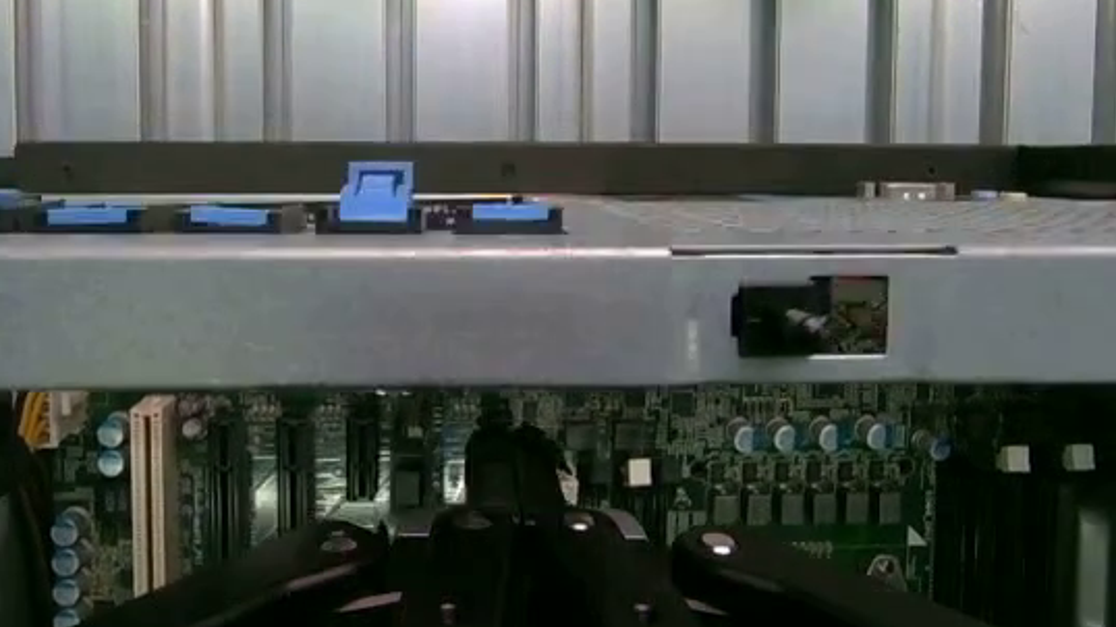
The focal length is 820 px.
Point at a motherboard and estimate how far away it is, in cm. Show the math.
Position in the image: (171, 482)
Endpoints: (57, 511), (931, 473)
Apparent size = sqrt((931 - 57)**2 + (511 - 473)**2) = 875 px
Real size ~ 27.1 cm
Distance = focal length * real size / apparent size = 820 * 27.1 / 875 = 25.4 cm
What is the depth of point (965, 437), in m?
0.253
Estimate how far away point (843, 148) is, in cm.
25.4
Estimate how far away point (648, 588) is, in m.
0.091
